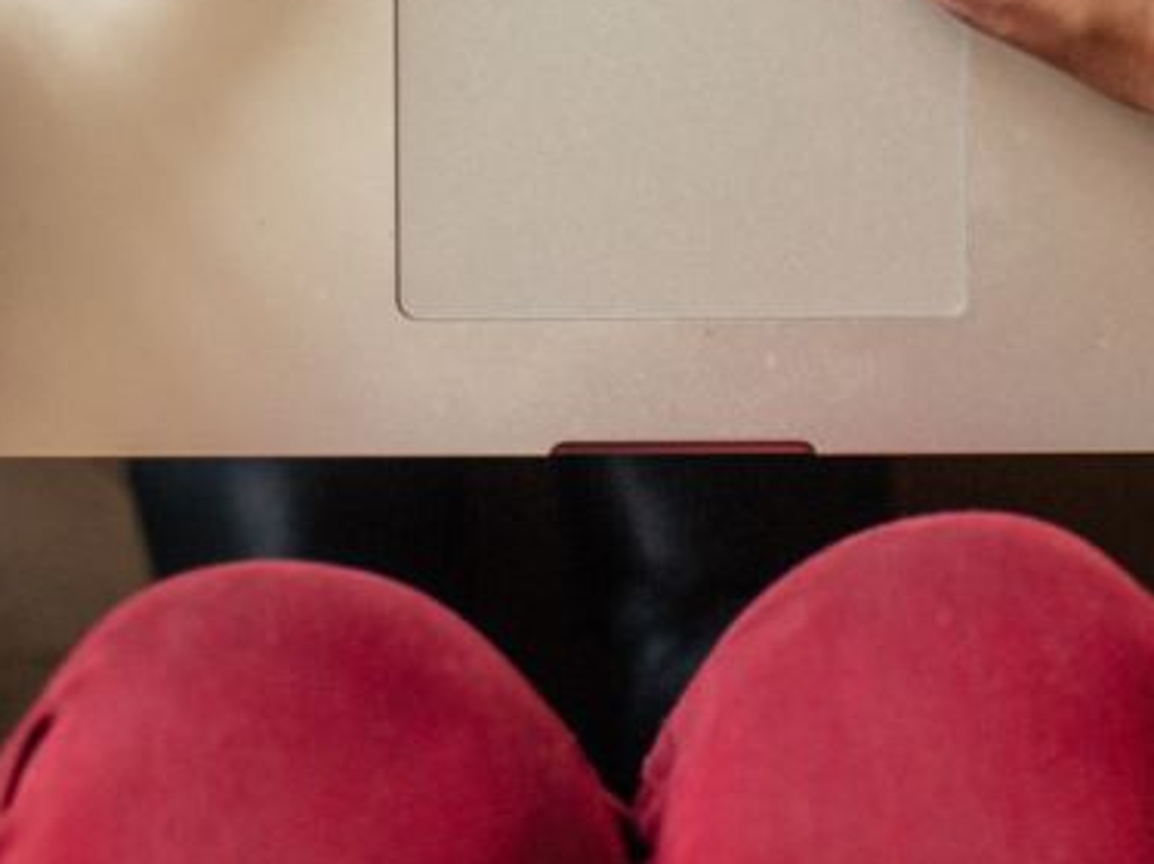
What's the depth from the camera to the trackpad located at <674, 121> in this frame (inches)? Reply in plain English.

Seen from the camera, the trackpad located at <674, 121> lies at a depth of 21.9 inches.

